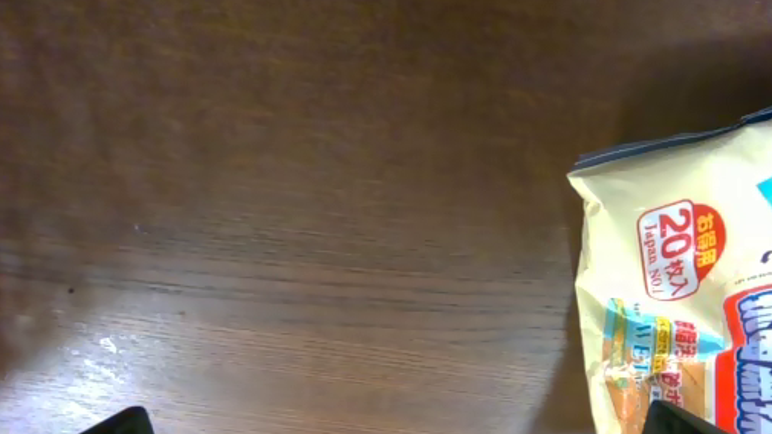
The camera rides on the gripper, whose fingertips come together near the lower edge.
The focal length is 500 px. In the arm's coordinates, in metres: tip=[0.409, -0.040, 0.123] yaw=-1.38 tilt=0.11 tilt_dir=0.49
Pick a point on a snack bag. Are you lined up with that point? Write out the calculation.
Snack bag: at (731, 286)
Where the gripper would land: (410, 230)
Error right in the picture ≈ 0.126 m
Error up in the picture ≈ -0.011 m
Picture right, in the arm's axes = (cos(yaw), sin(yaw)) = (cos(-1.38), sin(-1.38)) = (0.190, -0.982)
Picture up, in the arm's axes = (-sin(yaw), cos(yaw)) = (0.982, 0.190)
Move = error right · picture right + error up · picture up = 0.126 · (0.190, -0.982) + (-0.011) · (0.982, 0.190) = (0.013, -0.126) m
New position = tip + move = (0.409, -0.040) + (0.013, -0.126) = (0.422, -0.166) m
Length of the move = √(0.013² + (-0.126)²) = 0.127 m
Lined up (within 0.02 m)? 0.127 ≥ 0.02, so no
